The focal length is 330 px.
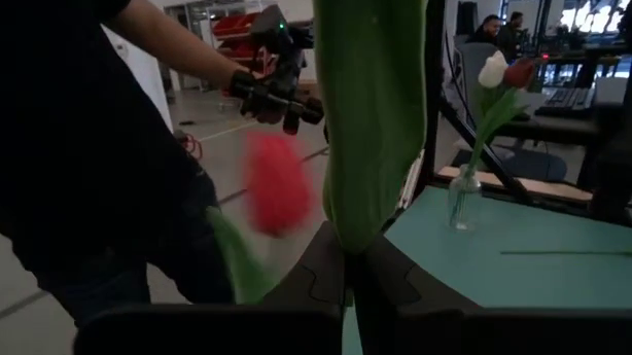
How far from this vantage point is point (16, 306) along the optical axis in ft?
6.21

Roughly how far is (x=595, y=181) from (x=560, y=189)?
126mm

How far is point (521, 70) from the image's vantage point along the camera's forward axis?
499 millimetres

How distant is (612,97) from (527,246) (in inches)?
33.41

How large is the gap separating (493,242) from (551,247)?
94mm

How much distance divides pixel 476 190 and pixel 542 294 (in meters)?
0.21

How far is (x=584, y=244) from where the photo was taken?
592 mm

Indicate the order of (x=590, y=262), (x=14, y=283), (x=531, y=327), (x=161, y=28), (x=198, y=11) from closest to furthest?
(x=531, y=327)
(x=590, y=262)
(x=161, y=28)
(x=14, y=283)
(x=198, y=11)

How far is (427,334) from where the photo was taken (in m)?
0.05

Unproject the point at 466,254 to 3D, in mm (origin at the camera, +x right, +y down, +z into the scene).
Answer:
(265, 136, 586)

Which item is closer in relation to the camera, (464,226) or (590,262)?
(590,262)

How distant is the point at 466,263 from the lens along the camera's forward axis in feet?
1.85

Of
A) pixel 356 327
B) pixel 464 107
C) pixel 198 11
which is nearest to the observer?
pixel 356 327

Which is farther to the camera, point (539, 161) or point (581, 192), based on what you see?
point (539, 161)

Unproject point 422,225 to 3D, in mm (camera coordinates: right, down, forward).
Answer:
(216, 99, 680)

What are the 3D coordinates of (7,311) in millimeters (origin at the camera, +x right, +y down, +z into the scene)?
(-1741, 755, 1864)

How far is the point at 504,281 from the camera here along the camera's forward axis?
520mm

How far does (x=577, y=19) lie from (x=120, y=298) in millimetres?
4565

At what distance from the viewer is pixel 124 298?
29.82 inches

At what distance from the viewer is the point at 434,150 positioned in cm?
80.1

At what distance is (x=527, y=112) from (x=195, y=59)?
3.683 ft

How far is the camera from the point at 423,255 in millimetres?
592

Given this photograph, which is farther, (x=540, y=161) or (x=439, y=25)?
(x=540, y=161)
